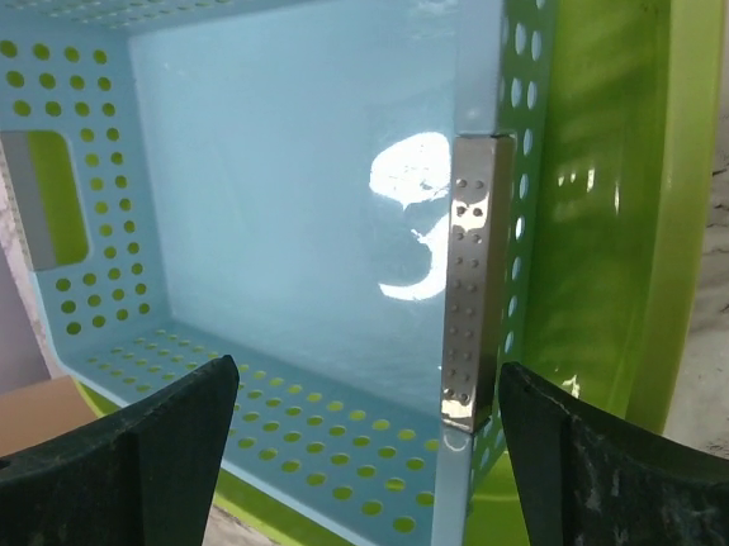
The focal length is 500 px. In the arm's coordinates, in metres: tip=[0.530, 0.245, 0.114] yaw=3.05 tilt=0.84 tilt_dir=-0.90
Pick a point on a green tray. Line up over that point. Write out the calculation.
Green tray: pixel (638, 63)
Going straight down, the gripper lands at: (492, 305)
Error right in the image ~ 0.047 m
Error up in the image ~ 0.090 m
Image right, in the arm's axes = (cos(yaw), sin(yaw)) = (cos(3.05), sin(3.05)) = (-0.996, 0.091)
Image up, in the arm's axes = (-sin(yaw), cos(yaw)) = (-0.091, -0.996)
Move = error right * image right + error up * image up = 0.047 * (-0.996, 0.091) + 0.090 * (-0.091, -0.996) = (-0.055, -0.085) m
Target = tip + move = (0.530, 0.245) + (-0.055, -0.085) = (0.475, 0.160) m
Length of the move = sqrt((-0.055)**2 + (-0.085)**2) = 0.101 m
Lined up before moving (within 0.02 m)? 0.101 >= 0.02, so no
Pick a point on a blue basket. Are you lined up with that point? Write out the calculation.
Blue basket: pixel (258, 146)
Going straight down, the gripper lands at: (492, 305)
Error right in the image ~ -0.139 m
Error up in the image ~ 0.069 m
Image right, in the arm's axes = (cos(yaw), sin(yaw)) = (cos(3.05), sin(3.05)) = (-0.996, 0.091)
Image up, in the arm's axes = (-sin(yaw), cos(yaw)) = (-0.091, -0.996)
Move = error right * image right + error up * image up = -0.139 * (-0.996, 0.091) + 0.069 * (-0.091, -0.996) = (0.132, -0.081) m
Target = tip + move = (0.530, 0.245) + (0.132, -0.081) = (0.662, 0.164) m
Length of the move = sqrt(0.132**2 + (-0.081)**2) = 0.155 m
Lined up (within 0.02 m)? 0.155 >= 0.02, so no
